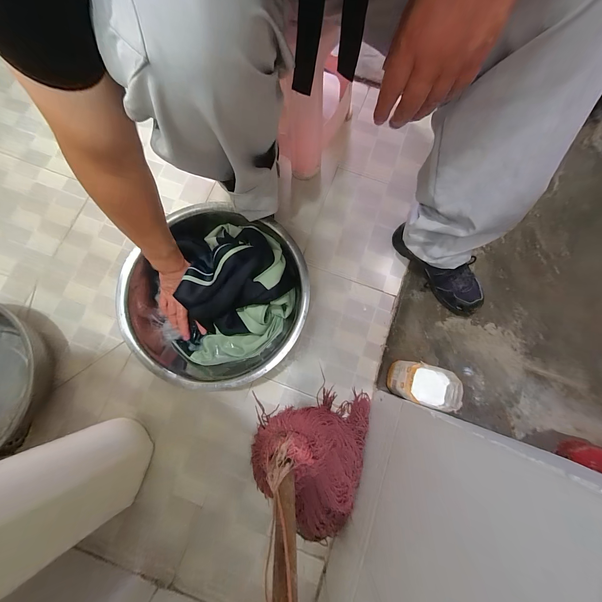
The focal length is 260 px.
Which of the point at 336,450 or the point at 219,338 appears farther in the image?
the point at 219,338

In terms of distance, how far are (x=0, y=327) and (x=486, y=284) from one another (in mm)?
1205

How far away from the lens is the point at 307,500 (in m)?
0.489

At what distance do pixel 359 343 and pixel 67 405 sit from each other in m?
0.702

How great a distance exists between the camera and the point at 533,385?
2.043ft

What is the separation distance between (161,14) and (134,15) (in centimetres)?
1.7

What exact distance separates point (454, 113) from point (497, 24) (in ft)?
0.443

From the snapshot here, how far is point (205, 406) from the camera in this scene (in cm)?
59.8

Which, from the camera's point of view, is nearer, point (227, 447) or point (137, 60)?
point (137, 60)

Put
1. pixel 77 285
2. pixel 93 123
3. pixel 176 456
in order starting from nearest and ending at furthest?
pixel 93 123 → pixel 176 456 → pixel 77 285

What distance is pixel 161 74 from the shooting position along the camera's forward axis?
178 millimetres

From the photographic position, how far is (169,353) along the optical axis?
60.5 centimetres

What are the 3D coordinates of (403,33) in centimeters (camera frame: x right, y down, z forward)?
(9.2, -24.1, 23.0)

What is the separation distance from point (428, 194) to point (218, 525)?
78.7cm

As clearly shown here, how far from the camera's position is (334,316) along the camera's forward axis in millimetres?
651

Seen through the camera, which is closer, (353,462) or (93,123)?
(93,123)

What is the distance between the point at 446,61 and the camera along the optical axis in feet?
0.762

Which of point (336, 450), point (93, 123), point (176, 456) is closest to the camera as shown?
point (93, 123)

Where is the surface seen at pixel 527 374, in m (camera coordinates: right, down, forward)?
(0.546, 0.177, 0.617)

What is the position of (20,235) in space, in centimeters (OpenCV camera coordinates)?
(-73.8, -17.3, 67.4)

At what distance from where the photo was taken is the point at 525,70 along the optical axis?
0.275m

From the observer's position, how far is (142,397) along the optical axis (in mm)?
595

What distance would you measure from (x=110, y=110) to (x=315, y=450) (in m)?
0.601
